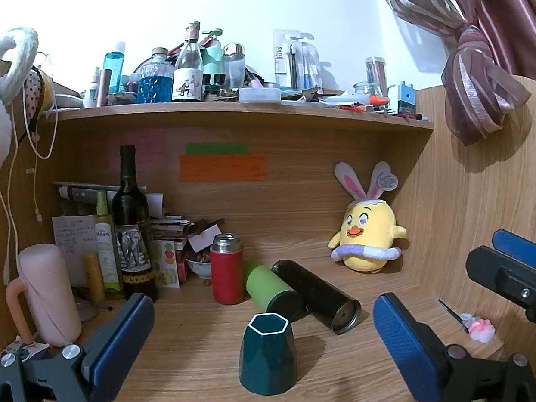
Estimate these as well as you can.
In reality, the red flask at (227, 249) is 5.7 cm wide.
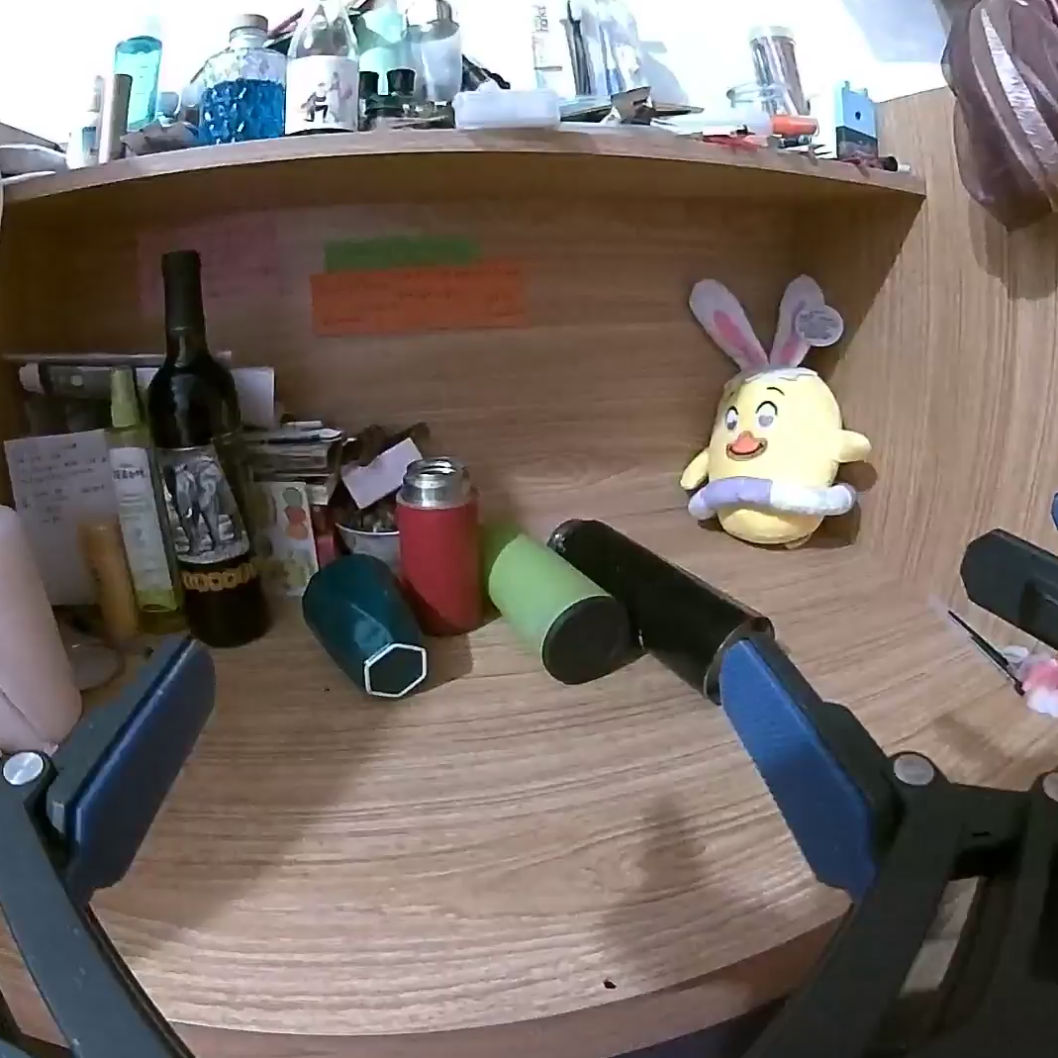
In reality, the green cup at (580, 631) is 5.9 cm wide.
